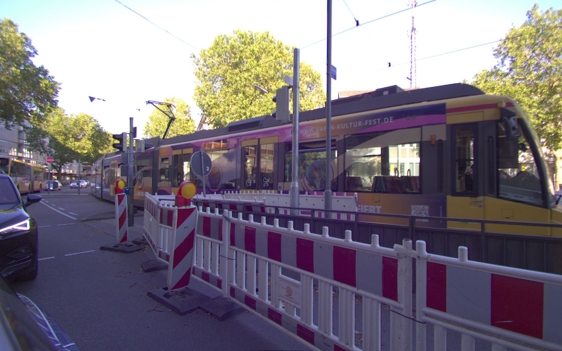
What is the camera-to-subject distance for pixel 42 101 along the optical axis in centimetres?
3514

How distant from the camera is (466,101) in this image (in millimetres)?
5201

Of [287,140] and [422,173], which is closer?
[422,173]

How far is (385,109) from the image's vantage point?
597 cm

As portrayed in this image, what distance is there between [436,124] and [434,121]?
7 centimetres

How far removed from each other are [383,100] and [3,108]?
43297 millimetres

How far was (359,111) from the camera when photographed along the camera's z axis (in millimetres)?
6452

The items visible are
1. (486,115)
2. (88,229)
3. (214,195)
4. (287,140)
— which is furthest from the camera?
(88,229)

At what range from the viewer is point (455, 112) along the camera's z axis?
17.2 feet

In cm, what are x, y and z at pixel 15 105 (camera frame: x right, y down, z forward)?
(-2997, -767, 3354)

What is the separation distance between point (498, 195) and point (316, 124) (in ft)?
12.5

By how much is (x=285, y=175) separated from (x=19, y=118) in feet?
139

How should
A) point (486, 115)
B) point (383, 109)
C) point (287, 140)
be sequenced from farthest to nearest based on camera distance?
point (287, 140) → point (383, 109) → point (486, 115)

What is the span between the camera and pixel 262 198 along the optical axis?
697 centimetres

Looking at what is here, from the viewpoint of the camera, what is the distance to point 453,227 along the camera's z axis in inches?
203

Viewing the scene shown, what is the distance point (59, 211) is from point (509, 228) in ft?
55.7

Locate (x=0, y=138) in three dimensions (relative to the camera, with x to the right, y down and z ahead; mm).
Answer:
(-52873, -6791, 55960)

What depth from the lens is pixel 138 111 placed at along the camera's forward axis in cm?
1741

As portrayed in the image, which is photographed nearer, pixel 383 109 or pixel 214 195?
pixel 383 109

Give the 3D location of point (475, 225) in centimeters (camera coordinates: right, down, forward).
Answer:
(346, 86, 509)

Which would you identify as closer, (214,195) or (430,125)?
(430,125)

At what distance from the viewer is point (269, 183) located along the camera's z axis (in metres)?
8.02

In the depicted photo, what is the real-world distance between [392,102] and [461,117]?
1318 mm
